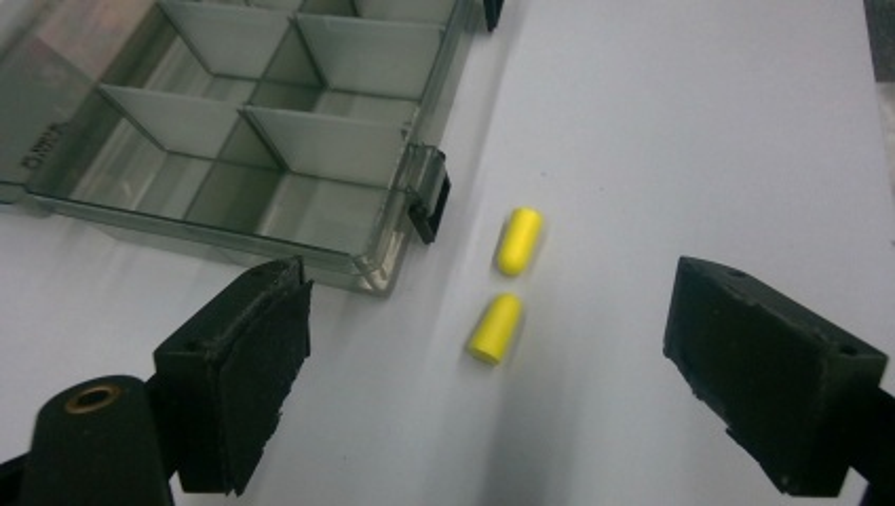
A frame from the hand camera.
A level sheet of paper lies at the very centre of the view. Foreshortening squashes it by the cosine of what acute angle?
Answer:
approx. 24 degrees
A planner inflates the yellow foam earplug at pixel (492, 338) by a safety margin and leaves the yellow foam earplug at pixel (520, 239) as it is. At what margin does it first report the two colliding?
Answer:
approx. 0.9 cm
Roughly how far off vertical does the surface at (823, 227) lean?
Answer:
approx. 90 degrees
